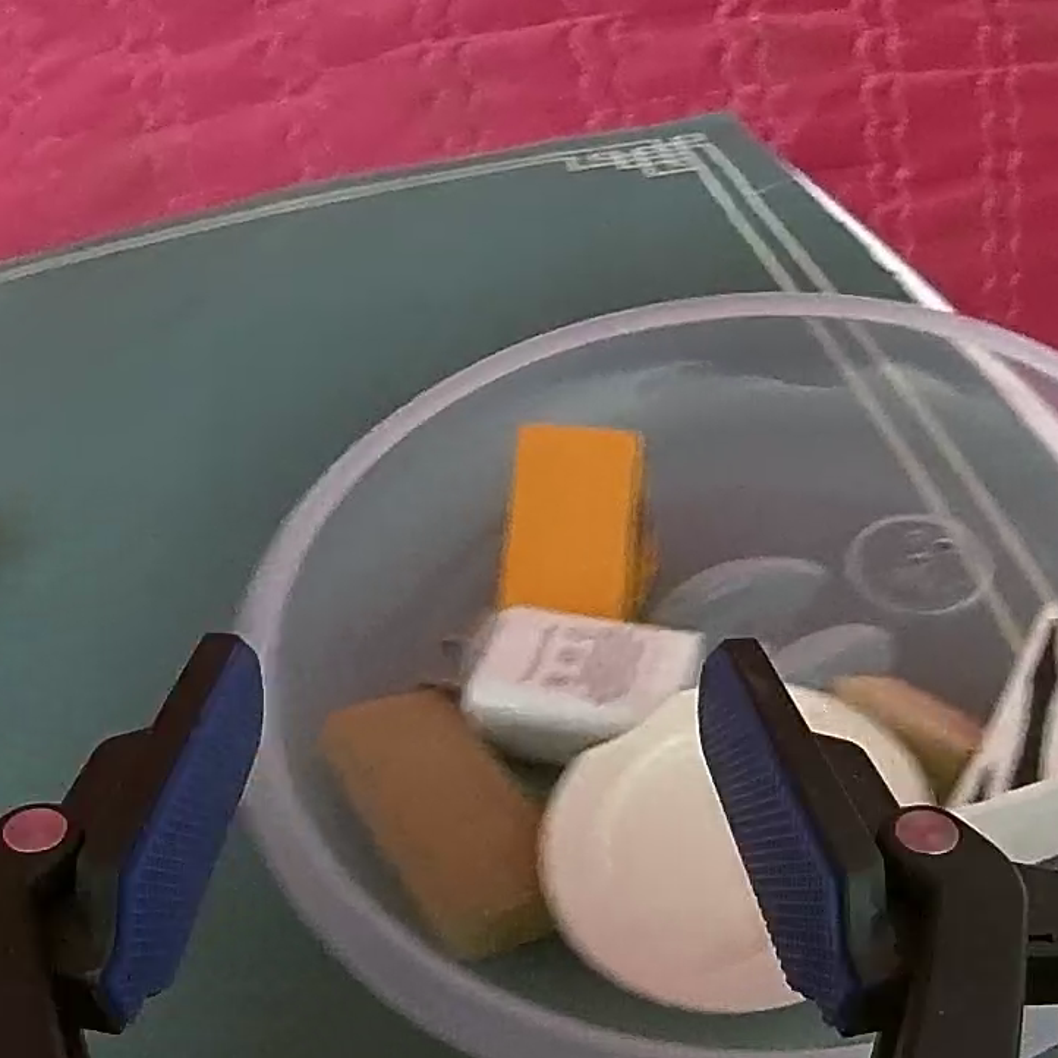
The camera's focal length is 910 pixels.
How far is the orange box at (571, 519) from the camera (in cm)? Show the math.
Physical size ≈ 3.2 cm
Endpoints: (507, 513), (643, 527)
Size in pixels = √((643 - 507)² + (527 - 513)²) = 137 px
Depth = focal length · physical size / size in pixels = 910 · 3.2 / 137 = 21.3 cm
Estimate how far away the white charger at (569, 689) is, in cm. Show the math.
Physical size ≈ 4.0 cm
Endpoints: (464, 674), (662, 704)
Size in pixels = √((662 - 464)² + (704 - 674)²) = 200 px
Depth = focal length · physical size / size in pixels = 910 · 4.0 / 200 = 18.2 cm
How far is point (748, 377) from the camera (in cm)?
26.7
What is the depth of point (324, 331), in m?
0.39
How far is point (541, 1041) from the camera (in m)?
0.10
